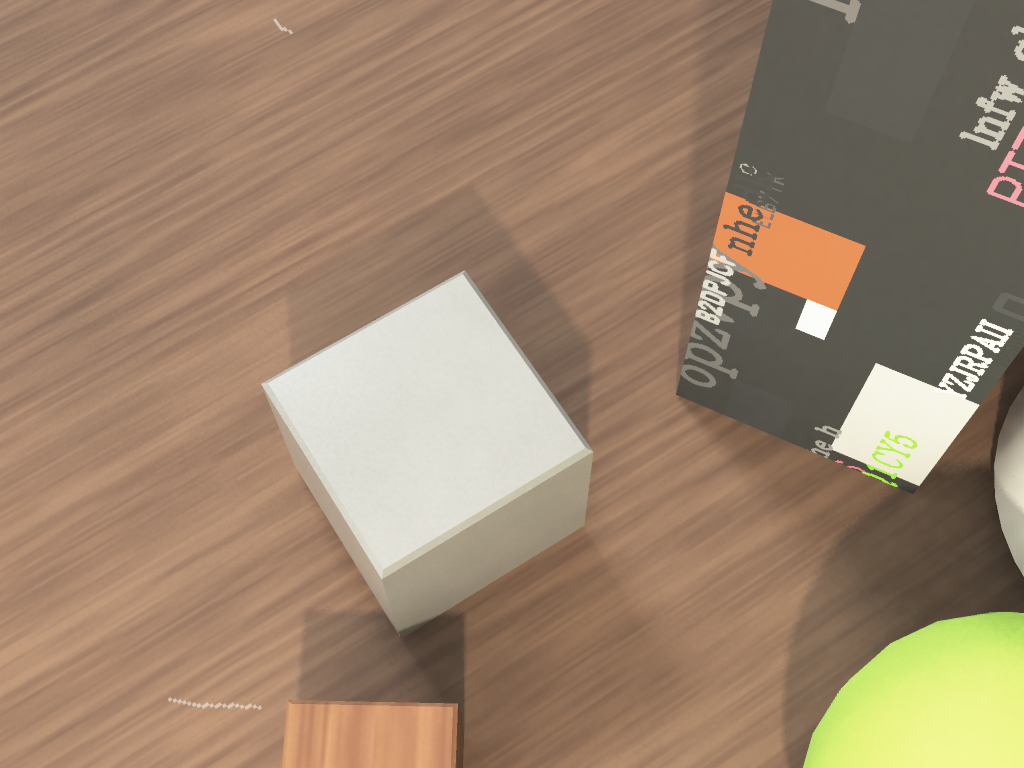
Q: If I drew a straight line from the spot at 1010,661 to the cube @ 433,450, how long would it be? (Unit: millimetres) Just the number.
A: 108
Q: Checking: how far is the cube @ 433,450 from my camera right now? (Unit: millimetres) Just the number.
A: 268
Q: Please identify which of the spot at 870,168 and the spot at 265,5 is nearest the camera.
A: spot at 870,168
